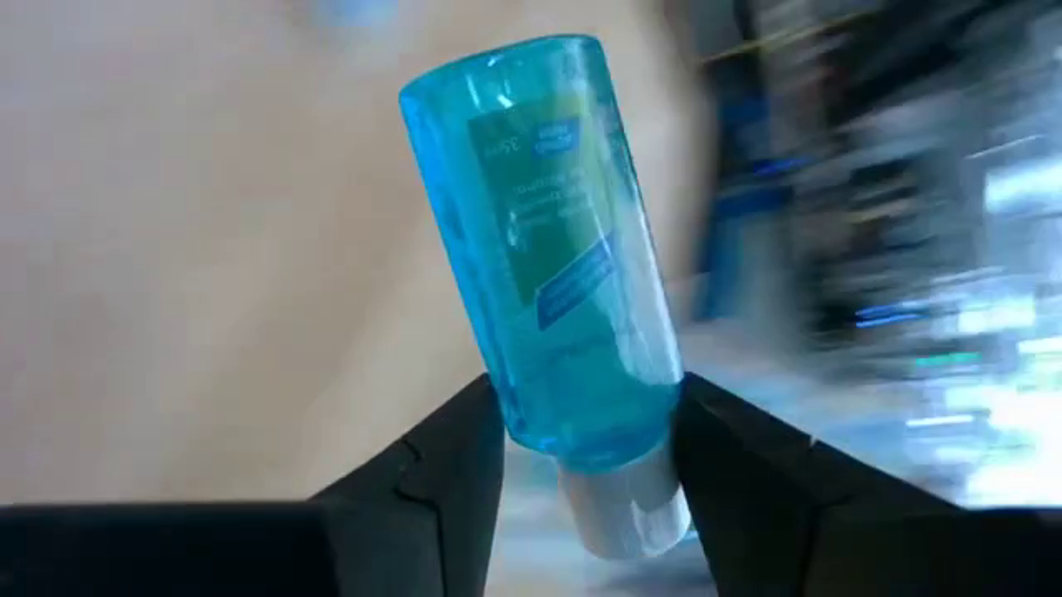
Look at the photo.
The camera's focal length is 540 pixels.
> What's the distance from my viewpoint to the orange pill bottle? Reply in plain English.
I can't tell, because I don't see any orange pill bottle.
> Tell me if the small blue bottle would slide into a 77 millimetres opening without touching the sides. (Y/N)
Y
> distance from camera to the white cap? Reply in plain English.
From the viewpoint of this photo, the white cap is 94 millimetres away.
